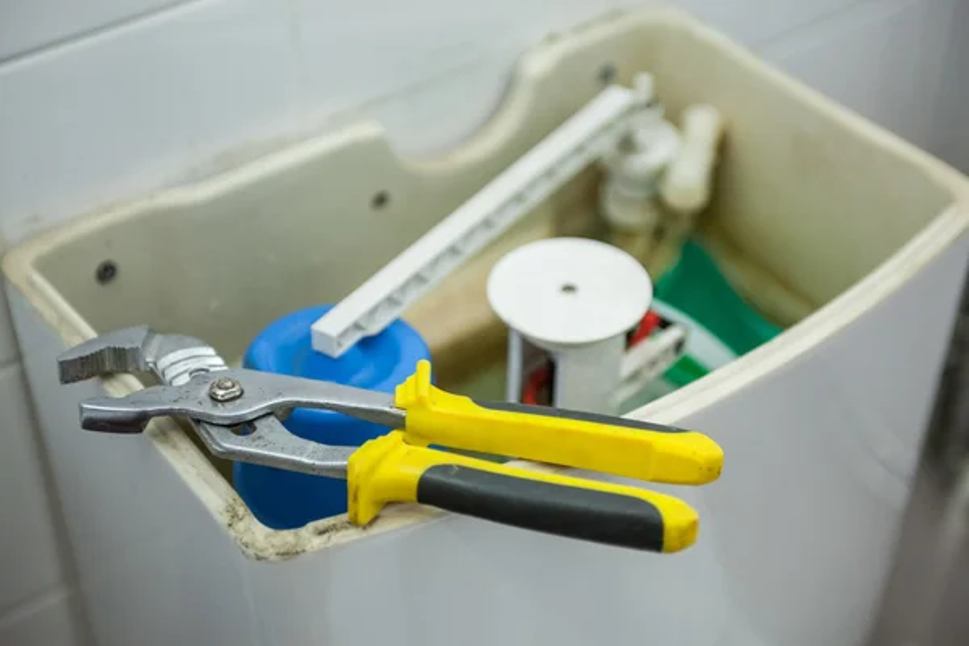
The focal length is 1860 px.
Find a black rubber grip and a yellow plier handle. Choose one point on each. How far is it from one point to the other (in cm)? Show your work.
Black rubber grip: at (543, 507), depth ≈ 65.9 cm
Yellow plier handle: at (515, 496), depth ≈ 66.1 cm
Difference across the image ≈ 1.0 cm
Depth difference = 66.1 − 65.9 = 0.2 cm
Total distance = √(difference across the image² + depth difference²) = √(1.0² + 0.2²) = 1.0 cm
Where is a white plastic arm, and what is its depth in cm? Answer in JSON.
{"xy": [483, 217], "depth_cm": 87.2}
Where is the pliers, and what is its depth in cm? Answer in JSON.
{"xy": [407, 453], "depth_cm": 68.5}
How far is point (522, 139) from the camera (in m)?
0.974
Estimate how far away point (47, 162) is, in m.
0.810
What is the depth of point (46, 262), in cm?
81.8
